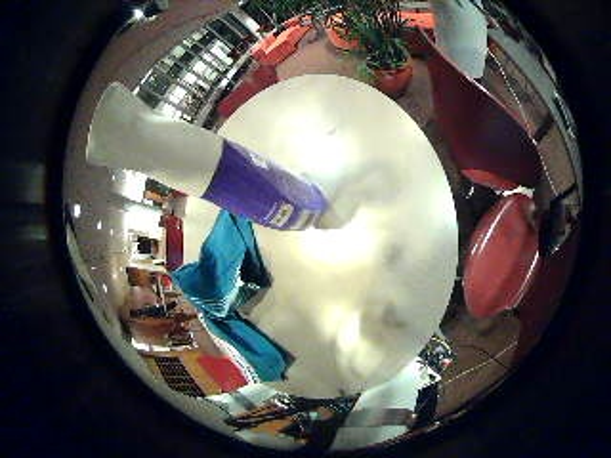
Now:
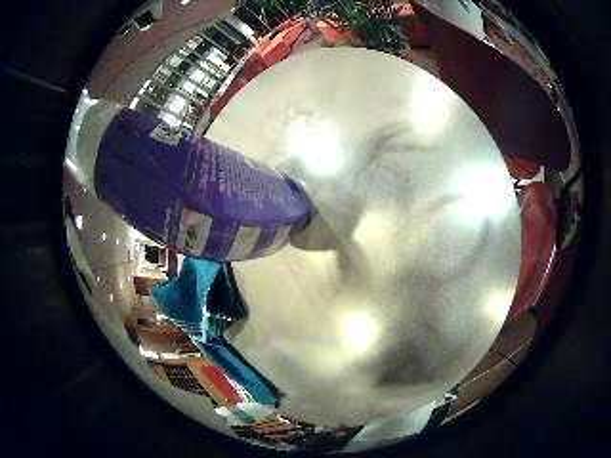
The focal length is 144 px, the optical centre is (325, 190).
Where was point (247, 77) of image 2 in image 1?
[254, 78]
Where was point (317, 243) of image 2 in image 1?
[330, 225]
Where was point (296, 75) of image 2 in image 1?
[312, 99]
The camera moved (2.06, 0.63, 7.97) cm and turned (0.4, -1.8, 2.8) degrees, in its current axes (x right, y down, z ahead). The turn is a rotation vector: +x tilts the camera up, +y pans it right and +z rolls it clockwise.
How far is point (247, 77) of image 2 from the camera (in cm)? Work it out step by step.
Same point in image 1: (254, 78)
Lens distortion: too large to triangulate
Depth ≈ 57.1 cm
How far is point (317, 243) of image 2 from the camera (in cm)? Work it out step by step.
Same point in image 1: (330, 225)
Lens distortion: small
Corrected for the turn = (330, 225) rotated by (-0.4, 1.8, -2.8) degrees = (336, 226)
Disparity in x = 336 − 317 = 19 px
Pixels from centre = 336 − 325 = 11 px
Depth = (focal length × move right − pixels from centre × move ahead) / disparity = (144 × 2.06 − 11 × 7.97) / 19 = (296.64 − 87.67) / 19 = 208.97 / 19 = 11.0 cm
